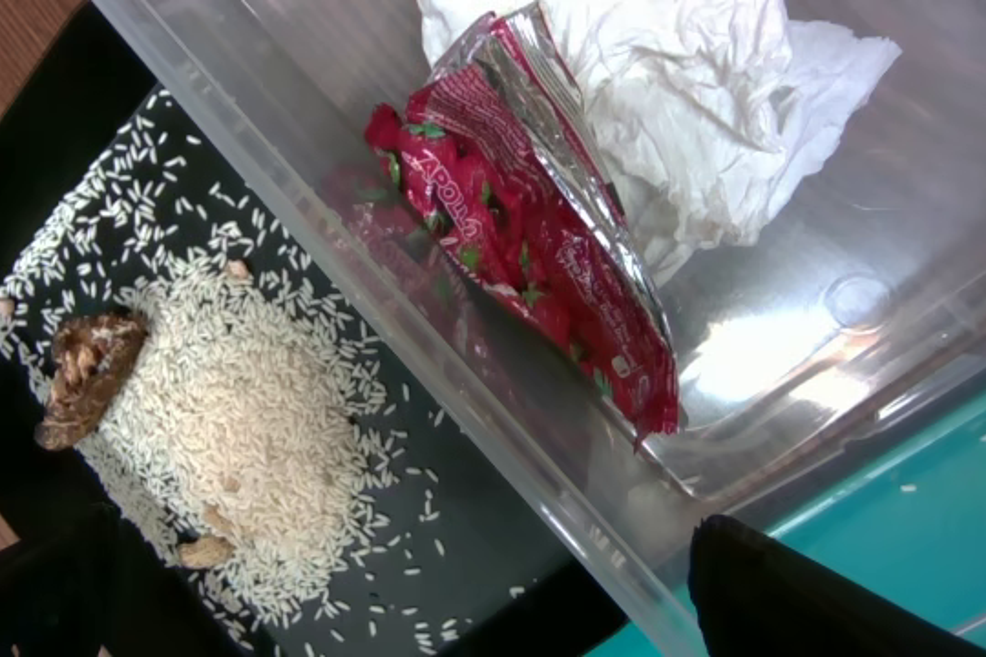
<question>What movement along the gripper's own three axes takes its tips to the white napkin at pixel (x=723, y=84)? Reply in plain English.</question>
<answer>That's 8.6 cm right, 6.2 cm up and 10.4 cm forward.</answer>
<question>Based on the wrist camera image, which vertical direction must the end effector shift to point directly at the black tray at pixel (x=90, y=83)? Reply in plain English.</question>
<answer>Up, as the camera sees it.</answer>
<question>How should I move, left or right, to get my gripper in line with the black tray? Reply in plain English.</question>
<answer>Left!</answer>
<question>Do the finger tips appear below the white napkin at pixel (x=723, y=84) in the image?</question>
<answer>Yes.</answer>
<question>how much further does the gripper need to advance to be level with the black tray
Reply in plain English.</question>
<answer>Roughly 17.3 cm.</answer>
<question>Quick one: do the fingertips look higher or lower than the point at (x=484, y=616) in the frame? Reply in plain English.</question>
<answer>The fingertips are higher in the frame.</answer>
